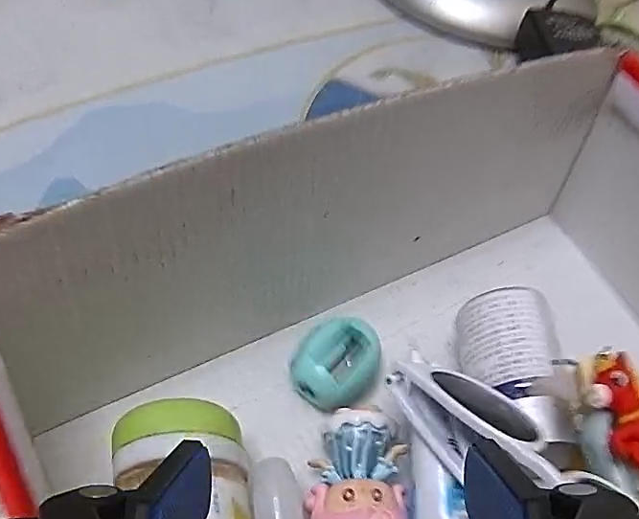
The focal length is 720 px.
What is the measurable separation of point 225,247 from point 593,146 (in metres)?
0.186

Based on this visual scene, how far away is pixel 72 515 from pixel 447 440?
16.9 centimetres

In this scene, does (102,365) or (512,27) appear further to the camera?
(512,27)

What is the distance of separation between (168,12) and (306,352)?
0.277 m

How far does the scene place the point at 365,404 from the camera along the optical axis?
28.5 centimetres

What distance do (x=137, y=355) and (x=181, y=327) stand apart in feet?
0.065

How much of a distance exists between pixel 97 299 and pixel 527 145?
0.191 meters

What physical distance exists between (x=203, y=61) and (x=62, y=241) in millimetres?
246

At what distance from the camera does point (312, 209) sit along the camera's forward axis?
0.255 meters

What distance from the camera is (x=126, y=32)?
429mm

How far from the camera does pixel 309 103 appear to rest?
15.90 inches

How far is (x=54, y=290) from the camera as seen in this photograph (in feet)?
0.688

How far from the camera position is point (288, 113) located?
39.7 cm

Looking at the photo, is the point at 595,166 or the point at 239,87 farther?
the point at 239,87

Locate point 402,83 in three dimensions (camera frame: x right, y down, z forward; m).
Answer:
(0.050, -0.107, 0.427)

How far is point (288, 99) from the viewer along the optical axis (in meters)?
0.405

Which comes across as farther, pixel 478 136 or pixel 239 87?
pixel 239 87

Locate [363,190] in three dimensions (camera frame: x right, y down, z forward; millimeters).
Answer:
(16, -26, 265)

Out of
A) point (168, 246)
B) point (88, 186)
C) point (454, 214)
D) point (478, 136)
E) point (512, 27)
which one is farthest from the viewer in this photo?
point (512, 27)

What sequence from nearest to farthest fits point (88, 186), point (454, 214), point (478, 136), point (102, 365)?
point (102, 365), point (478, 136), point (454, 214), point (88, 186)

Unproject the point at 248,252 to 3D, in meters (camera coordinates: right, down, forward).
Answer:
(-0.025, -0.003, 0.252)

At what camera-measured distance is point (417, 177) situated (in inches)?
10.92

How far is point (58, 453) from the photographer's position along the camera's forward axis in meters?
0.258
